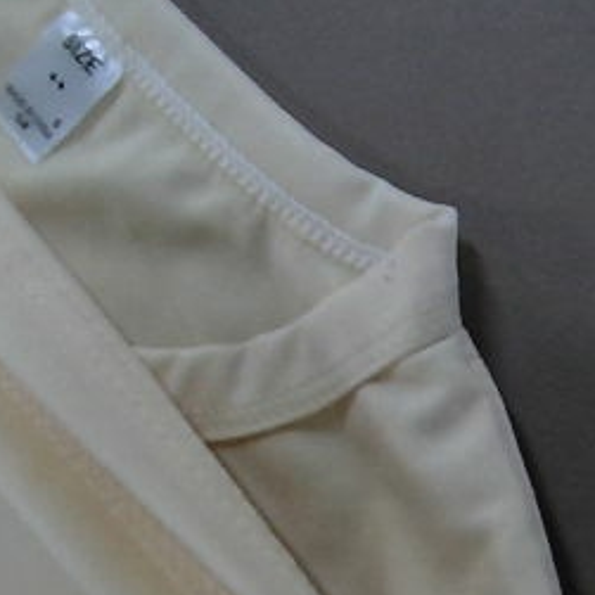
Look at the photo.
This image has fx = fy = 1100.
(1) Not the length, the width: how wide is the label? Use a full sentence.
Solution: For the label, the width is 26 mm.
